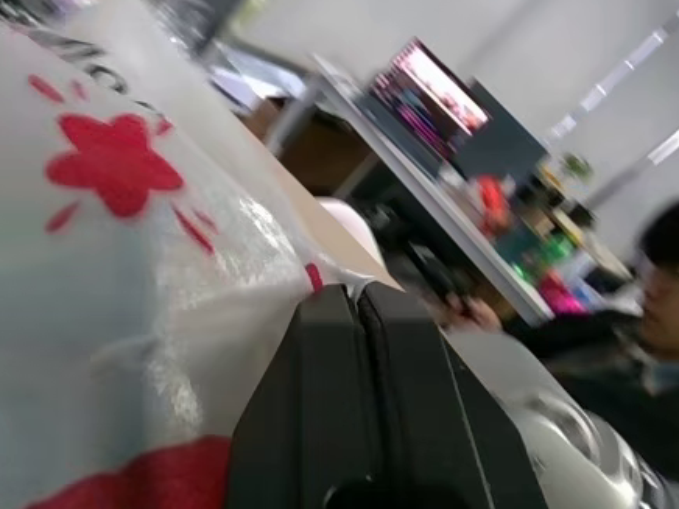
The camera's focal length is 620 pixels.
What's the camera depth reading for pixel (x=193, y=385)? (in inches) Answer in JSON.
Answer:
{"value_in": 3.3}
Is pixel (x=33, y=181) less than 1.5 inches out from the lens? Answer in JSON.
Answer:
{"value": false}
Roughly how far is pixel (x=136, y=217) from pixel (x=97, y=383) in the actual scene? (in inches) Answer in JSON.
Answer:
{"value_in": 1.1}
